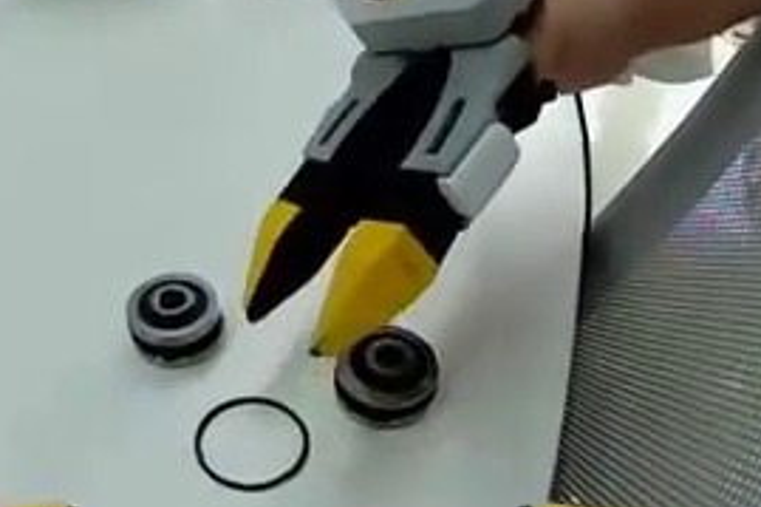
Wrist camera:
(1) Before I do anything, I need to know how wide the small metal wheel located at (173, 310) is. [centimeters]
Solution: approx. 4.1 centimeters
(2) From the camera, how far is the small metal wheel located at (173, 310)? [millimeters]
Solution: approx. 248 millimeters
